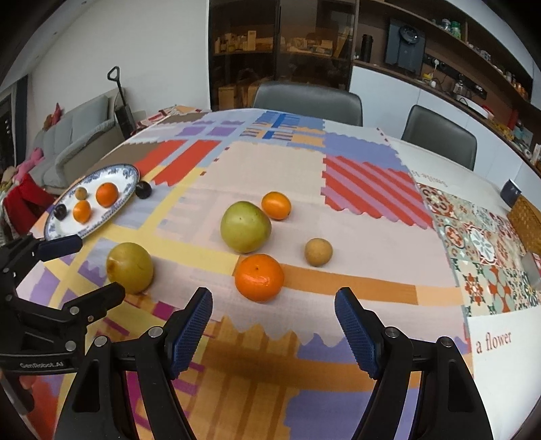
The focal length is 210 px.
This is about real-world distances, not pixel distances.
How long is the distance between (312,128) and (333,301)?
1.527 feet

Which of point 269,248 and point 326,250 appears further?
point 269,248

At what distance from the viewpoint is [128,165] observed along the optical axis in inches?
12.44

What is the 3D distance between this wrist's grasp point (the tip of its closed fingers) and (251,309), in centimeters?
5.4

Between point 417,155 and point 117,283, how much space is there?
0.677 metres

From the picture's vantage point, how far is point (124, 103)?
127.5 centimetres

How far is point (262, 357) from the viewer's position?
0.141 meters

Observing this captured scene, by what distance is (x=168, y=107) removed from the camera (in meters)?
1.323

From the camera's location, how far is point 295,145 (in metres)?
0.401

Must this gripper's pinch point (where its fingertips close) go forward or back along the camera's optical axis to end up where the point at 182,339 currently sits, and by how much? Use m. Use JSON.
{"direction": "back", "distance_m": 0.057}

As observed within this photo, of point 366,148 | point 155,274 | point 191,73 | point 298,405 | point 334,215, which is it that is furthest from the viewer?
point 191,73

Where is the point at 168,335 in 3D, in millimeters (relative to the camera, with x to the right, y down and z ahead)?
(-43, 42, 71)

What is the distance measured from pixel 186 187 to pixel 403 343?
30.7 centimetres

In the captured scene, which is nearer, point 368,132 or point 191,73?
point 368,132

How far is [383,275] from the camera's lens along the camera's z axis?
0.197 meters

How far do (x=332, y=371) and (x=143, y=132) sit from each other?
0.704m

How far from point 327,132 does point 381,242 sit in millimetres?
369

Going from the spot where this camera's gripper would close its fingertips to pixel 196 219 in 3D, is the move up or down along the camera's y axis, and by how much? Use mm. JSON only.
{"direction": "up", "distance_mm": 53}

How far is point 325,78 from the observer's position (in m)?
0.960

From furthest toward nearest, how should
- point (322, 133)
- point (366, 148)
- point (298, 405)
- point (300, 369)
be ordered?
point (322, 133)
point (366, 148)
point (300, 369)
point (298, 405)

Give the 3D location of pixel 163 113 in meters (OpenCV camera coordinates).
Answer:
(-0.866, -0.940, 1.271)

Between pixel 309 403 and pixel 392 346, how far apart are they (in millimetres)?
100

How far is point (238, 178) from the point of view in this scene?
303 mm

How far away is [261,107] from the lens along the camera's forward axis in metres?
0.609

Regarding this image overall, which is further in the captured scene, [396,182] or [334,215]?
[396,182]

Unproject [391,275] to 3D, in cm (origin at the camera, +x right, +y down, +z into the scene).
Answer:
(12.7, 4.5, 19.7)

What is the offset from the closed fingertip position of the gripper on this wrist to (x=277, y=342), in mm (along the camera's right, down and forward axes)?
(2, 50, 22)
